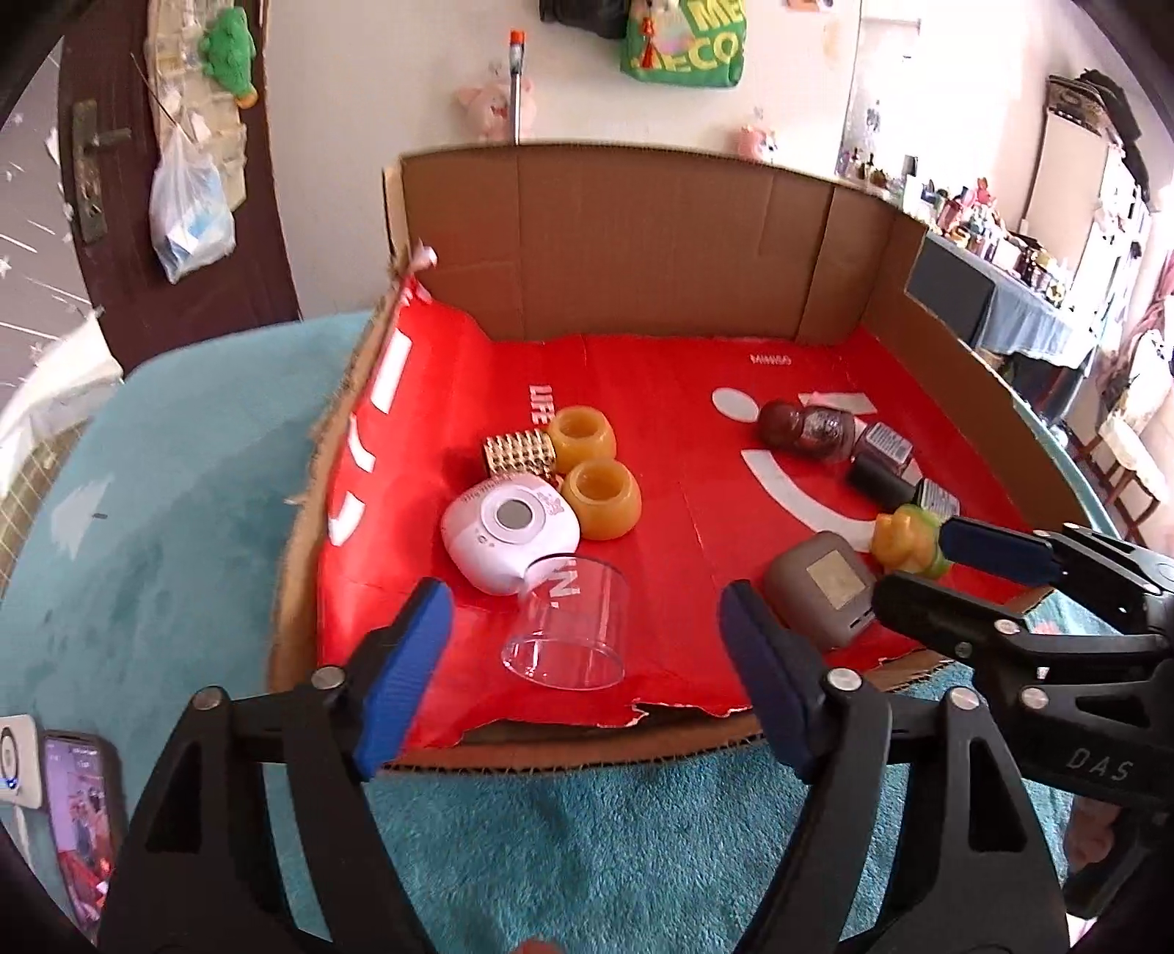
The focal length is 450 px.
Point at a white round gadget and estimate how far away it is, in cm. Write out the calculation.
Position in the image: (511, 521)
Endpoints: (458, 567), (558, 493)
Size in the image = √((558 − 458)² + (567 − 493)²) = 124 px
True size ≈ 4.9 cm
Distance = focal length × true size ÷ size in the image = 450 × 4.9 ÷ 124 = 17.8 cm
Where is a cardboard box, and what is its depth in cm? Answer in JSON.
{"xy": [548, 240], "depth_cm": 25.5}
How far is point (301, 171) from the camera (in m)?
0.89
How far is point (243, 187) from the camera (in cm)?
72.0
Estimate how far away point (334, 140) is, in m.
0.86
